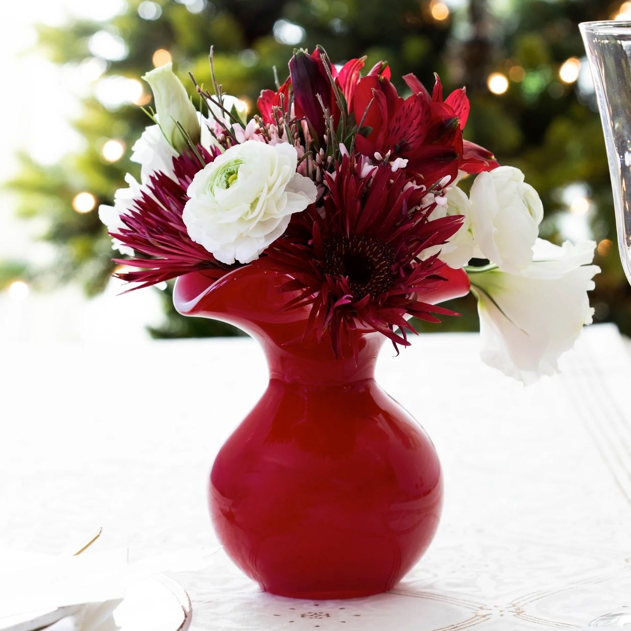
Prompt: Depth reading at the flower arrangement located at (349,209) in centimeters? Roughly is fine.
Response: 64 centimeters

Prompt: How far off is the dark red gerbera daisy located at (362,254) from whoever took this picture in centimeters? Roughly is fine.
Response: 65 centimeters

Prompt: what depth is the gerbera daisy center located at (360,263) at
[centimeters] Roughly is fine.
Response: 65 centimeters

